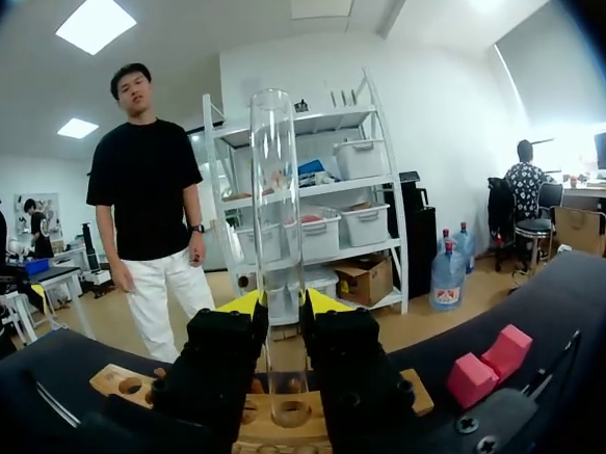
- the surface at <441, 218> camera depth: 178 centimeters
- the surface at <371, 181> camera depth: 128 centimeters
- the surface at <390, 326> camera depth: 131 centimeters
